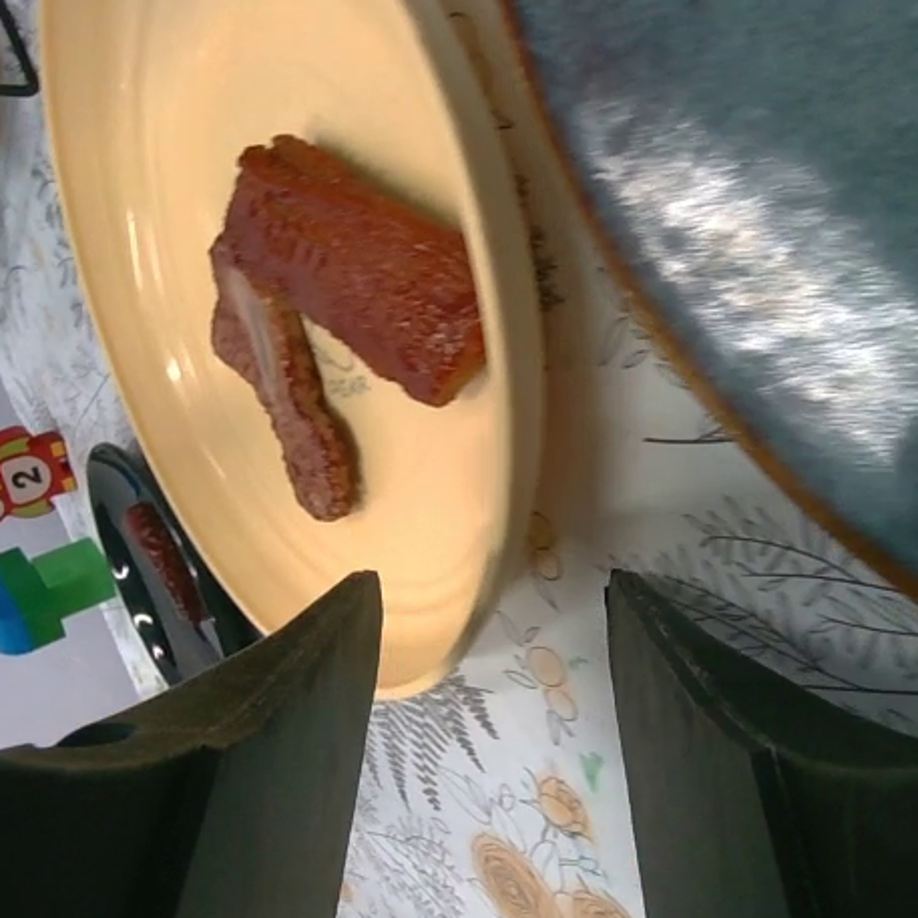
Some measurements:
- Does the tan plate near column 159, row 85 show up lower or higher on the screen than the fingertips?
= higher
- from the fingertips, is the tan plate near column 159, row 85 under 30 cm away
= yep
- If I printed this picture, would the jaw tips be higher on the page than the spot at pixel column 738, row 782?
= yep
